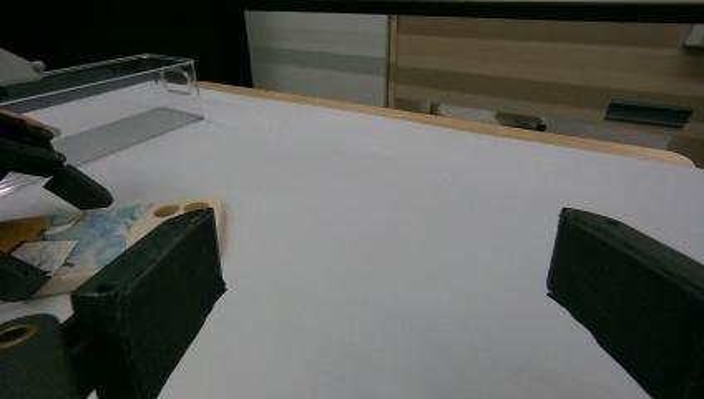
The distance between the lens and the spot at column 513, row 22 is 122.8cm.
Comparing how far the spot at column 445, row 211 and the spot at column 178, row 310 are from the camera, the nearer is the spot at column 178, row 310.
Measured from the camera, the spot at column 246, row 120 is 47.2cm away.
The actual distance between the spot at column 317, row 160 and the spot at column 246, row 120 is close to 16.3cm.
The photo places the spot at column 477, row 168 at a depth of 34.3cm.
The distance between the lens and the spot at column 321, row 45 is 158.4cm.
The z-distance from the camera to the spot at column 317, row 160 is 36.4cm.
